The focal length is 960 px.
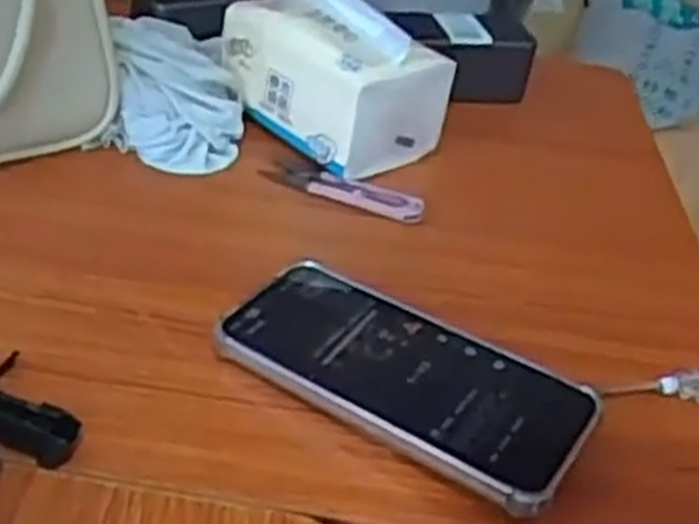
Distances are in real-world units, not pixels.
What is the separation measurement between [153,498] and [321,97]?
280 millimetres

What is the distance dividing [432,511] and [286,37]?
1.064ft

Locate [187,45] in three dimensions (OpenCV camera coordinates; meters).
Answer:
(-0.108, -0.145, 0.632)

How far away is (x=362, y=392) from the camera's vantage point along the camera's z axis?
432 mm

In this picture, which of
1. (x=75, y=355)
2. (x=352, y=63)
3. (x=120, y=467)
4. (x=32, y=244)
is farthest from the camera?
(x=352, y=63)

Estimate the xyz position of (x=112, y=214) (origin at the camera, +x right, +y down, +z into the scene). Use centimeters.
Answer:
(-13.5, -2.7, 54.0)

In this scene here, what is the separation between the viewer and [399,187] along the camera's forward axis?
59.7 cm

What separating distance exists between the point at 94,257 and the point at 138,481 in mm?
155

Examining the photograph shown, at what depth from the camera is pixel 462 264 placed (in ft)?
1.822

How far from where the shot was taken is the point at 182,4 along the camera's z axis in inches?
26.56

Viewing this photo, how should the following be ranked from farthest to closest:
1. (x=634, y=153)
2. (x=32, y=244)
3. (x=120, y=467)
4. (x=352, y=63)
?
(x=634, y=153), (x=352, y=63), (x=32, y=244), (x=120, y=467)

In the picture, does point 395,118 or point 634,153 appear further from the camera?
point 634,153

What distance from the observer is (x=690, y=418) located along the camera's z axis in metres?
0.476

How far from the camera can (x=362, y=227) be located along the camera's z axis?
565mm

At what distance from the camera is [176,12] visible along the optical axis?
0.669 meters

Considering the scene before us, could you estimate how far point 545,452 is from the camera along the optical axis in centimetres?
41.3

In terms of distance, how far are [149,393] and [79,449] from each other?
0.046m

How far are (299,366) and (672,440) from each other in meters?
0.175

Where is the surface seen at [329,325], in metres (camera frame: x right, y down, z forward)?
(-0.010, 0.030, 0.468)

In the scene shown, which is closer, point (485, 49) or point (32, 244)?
point (32, 244)

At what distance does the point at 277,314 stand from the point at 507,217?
186 millimetres

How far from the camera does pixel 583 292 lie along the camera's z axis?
21.69 inches

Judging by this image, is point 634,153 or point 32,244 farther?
point 634,153
